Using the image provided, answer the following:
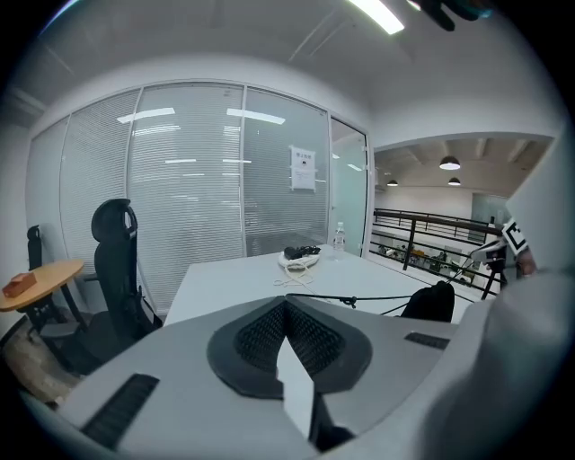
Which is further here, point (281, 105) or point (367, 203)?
point (367, 203)

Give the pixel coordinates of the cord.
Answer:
[354,299]

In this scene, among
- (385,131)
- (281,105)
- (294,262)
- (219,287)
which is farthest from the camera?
(385,131)

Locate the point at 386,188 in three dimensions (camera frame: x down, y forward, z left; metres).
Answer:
(-1.486, 4.037, -3.655)

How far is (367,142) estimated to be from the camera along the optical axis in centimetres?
181.8

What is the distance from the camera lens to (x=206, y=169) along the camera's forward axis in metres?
1.029

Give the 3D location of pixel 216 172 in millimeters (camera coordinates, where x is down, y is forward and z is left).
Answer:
(-511, 1070, 599)

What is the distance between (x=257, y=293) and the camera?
0.484 metres

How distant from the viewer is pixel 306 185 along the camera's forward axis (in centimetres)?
148.1

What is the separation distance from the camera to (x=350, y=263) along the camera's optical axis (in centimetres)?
71.2

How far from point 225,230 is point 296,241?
770 mm

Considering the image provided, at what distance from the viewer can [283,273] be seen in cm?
63.6

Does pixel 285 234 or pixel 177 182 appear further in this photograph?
pixel 285 234

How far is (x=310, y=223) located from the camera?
159.6 centimetres

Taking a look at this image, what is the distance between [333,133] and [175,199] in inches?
79.93

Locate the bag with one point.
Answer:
[431,303]

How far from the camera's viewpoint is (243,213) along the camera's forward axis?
123.6 cm

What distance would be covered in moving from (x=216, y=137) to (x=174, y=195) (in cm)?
63.7

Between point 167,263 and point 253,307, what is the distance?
4.610 feet
